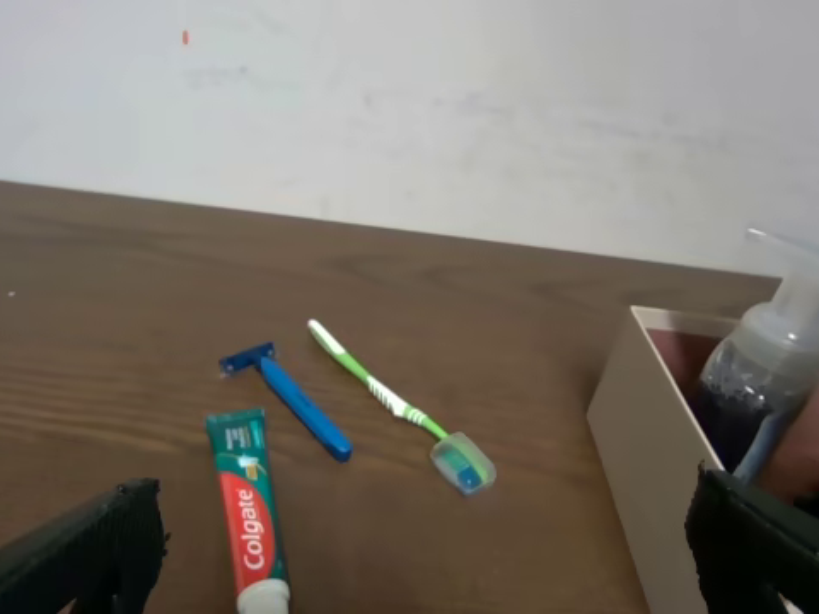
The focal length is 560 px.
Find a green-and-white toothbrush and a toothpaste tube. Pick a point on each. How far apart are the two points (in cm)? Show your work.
Green-and-white toothbrush: at (463, 463), depth ≈ 31.8 cm
Toothpaste tube: at (234, 428), depth ≈ 31.9 cm
Offset in the image plane ≈ 13.3 cm
Depth offset = 31.9 − 31.8 = 0.1 cm
Straight-line distance = √(offset in the image plane² + depth offset²) = √(13.3² + 0.1²) = 13.3 cm
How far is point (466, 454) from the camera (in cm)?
32.3
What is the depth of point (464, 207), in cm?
61.1
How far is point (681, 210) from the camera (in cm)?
61.9
